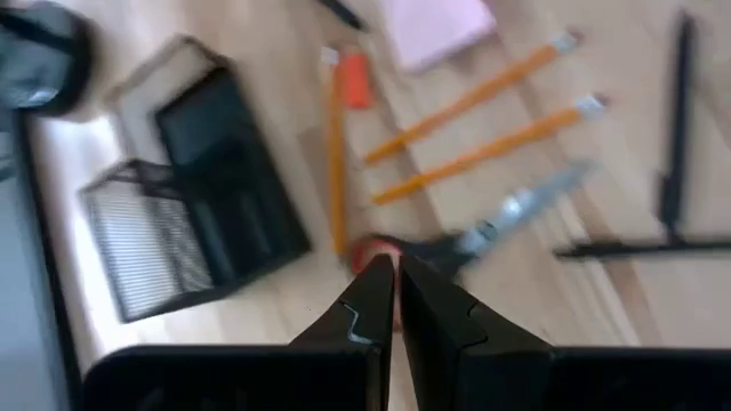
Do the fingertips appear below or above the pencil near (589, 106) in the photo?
below
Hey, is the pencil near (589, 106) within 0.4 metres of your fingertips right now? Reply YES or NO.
YES
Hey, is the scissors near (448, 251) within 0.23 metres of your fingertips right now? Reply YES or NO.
YES
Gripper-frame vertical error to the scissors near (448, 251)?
down 0.064 metres
